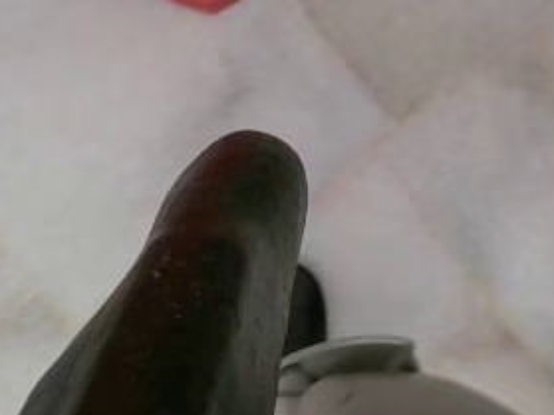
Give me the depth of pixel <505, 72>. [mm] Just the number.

646

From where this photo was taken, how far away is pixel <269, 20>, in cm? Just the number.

64.8

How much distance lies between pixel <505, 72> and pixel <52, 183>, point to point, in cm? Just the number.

36.5

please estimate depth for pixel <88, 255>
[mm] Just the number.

645

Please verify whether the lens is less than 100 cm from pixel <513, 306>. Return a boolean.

true

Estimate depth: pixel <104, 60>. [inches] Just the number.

25.5

